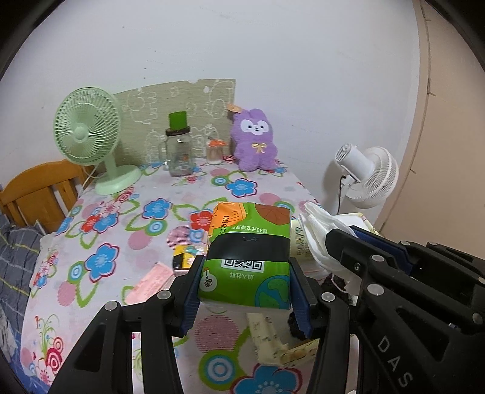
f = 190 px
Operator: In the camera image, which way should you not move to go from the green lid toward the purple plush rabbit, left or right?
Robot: Left
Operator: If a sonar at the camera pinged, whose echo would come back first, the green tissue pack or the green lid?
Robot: The green tissue pack
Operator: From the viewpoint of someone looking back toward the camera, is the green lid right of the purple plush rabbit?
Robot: Yes
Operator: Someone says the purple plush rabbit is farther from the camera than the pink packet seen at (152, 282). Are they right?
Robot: Yes
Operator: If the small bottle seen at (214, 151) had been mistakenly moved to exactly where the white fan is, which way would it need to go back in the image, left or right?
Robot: Left
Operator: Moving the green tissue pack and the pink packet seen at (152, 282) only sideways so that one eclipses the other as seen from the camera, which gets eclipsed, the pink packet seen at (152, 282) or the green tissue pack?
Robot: The pink packet
